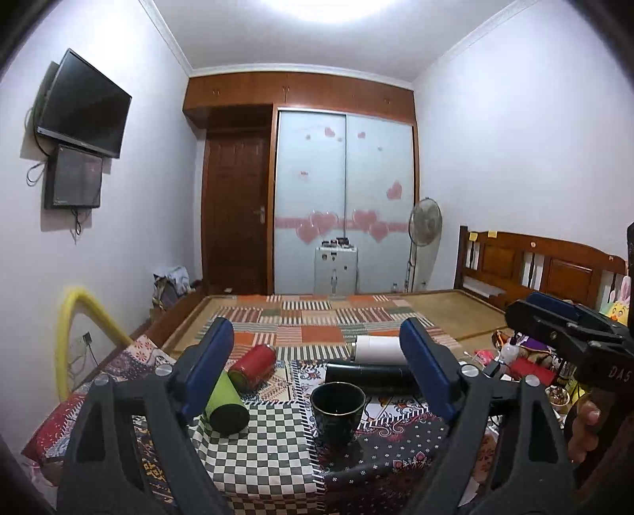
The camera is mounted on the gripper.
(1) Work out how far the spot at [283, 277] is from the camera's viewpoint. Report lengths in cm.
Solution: It's 241.7 cm away.
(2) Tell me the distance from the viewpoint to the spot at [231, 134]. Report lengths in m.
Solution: The camera is 2.694 m from the spot at [231, 134].
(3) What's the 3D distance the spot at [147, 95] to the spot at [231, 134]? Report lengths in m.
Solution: Close to 1.486 m.
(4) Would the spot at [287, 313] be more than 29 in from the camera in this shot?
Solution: Yes
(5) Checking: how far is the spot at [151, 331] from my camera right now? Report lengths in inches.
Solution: I'd say 28.9 in.
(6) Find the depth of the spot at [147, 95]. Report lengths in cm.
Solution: The camera is 125.2 cm from the spot at [147, 95].
